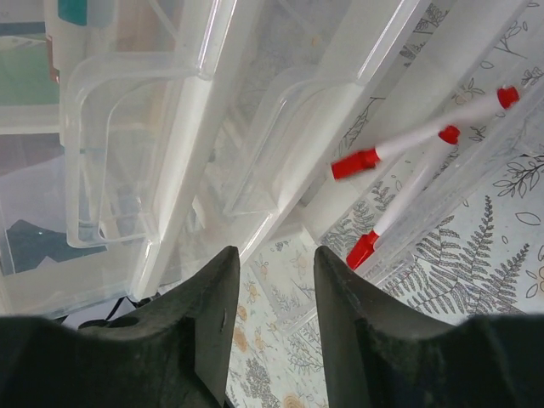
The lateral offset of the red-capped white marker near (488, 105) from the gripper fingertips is 101 millimeters right.
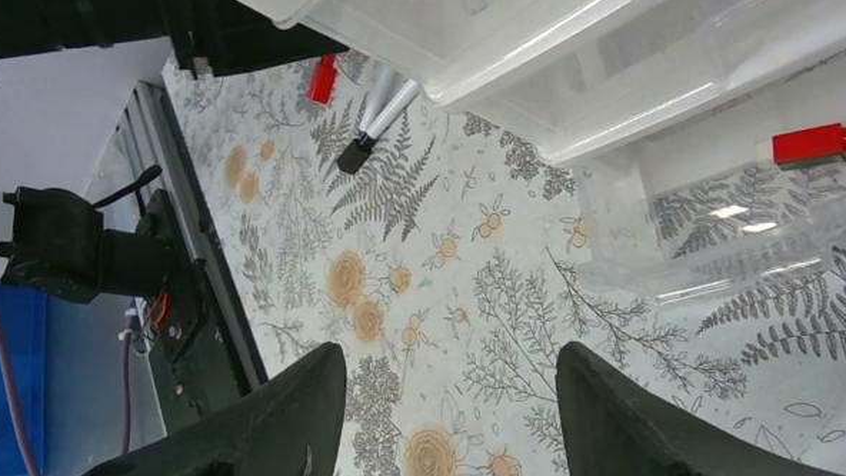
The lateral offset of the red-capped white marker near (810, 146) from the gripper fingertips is 135 millimeters right.
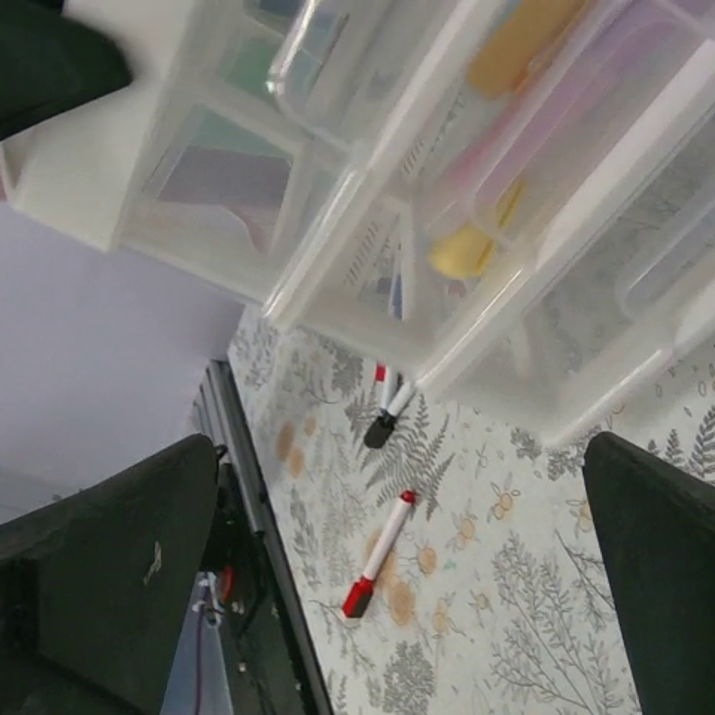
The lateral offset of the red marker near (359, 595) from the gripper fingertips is 31 millimeters left.
